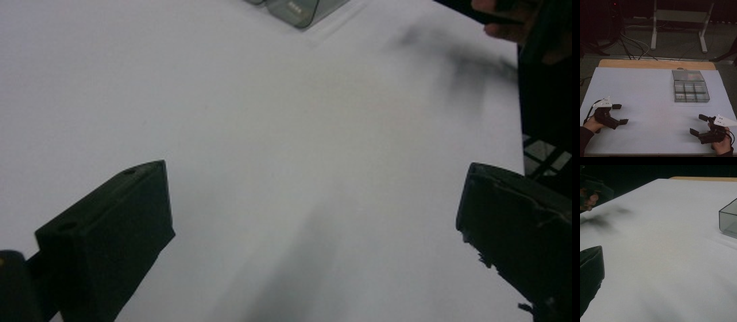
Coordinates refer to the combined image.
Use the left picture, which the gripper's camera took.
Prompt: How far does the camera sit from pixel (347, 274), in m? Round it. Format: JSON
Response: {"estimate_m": 0.16}

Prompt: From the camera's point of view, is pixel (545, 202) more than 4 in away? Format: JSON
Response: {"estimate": false}

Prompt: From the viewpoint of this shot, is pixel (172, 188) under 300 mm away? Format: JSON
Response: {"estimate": true}

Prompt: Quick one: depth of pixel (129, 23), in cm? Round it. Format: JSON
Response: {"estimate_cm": 26}

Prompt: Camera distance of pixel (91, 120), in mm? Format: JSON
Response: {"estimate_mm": 185}

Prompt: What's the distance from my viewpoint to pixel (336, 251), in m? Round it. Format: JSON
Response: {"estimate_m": 0.17}

